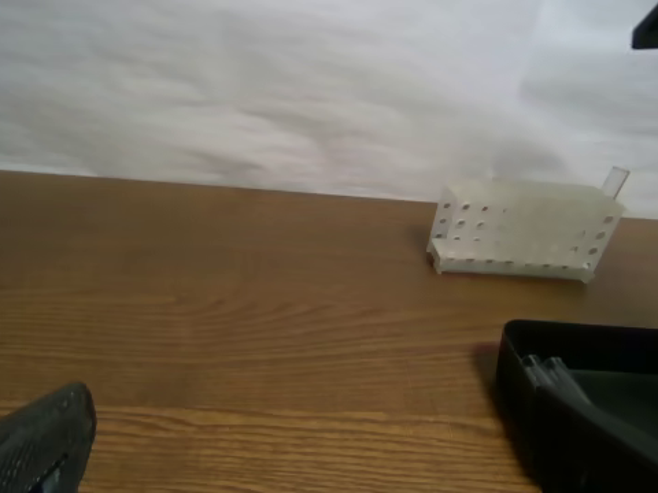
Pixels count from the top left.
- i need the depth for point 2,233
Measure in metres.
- 0.453 m
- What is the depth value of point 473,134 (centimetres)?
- 60.9 cm
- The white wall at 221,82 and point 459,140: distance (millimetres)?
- 325 mm
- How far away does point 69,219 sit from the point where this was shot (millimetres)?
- 492 mm
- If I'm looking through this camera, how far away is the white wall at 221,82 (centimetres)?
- 55.3 cm
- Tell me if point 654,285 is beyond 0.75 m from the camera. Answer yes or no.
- No
